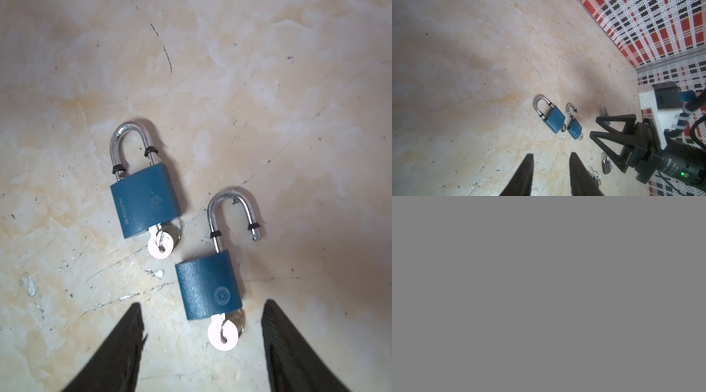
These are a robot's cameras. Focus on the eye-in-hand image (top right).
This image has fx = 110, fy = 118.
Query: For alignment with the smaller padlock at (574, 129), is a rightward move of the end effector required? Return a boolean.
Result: true
